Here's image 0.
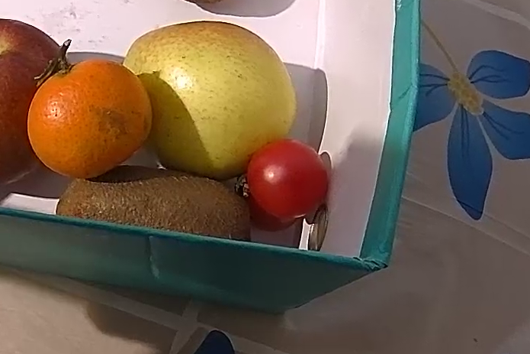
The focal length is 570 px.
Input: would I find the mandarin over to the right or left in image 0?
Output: Left
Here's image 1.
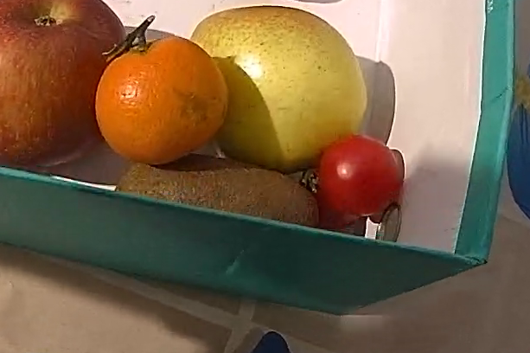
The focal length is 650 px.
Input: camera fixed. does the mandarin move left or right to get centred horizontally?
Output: Right
